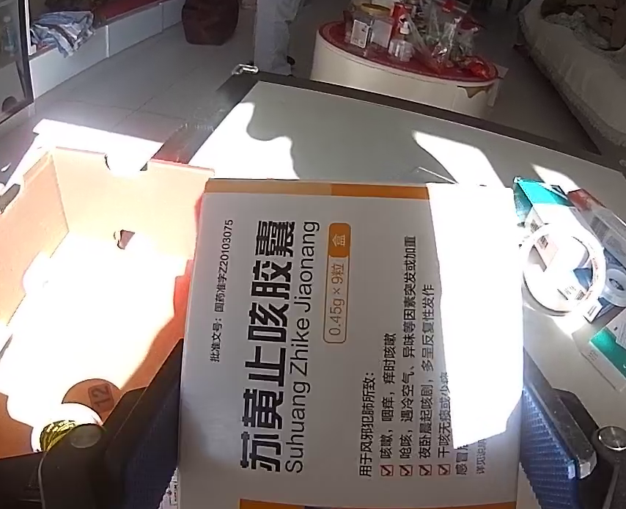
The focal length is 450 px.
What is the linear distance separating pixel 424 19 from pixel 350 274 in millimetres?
1651

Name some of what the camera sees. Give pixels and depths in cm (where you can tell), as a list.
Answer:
- white table (326, 137): 55.4 cm
- tape roll (564, 262): 37.7 cm
- sofa (612, 64)
- round coffee table (397, 70): 139.2 cm

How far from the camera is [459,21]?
1.355 metres

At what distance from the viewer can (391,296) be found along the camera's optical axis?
96 millimetres

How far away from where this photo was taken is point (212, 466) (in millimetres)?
87

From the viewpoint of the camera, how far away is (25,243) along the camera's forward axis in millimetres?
292

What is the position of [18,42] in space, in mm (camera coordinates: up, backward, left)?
(771, -1298, 1141)

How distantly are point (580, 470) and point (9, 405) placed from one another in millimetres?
306

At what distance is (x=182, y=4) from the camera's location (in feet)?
7.896

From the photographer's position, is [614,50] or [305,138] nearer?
[305,138]

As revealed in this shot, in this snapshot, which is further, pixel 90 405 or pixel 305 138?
pixel 305 138

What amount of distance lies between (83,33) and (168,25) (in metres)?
0.942

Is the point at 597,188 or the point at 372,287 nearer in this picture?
the point at 372,287

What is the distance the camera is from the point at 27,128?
1.457 metres

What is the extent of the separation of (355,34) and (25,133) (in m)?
1.302

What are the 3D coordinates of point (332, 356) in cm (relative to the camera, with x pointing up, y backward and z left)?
(-2.1, -9.2, -0.4)

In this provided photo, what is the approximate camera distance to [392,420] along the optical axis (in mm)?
87

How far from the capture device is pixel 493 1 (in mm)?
4799
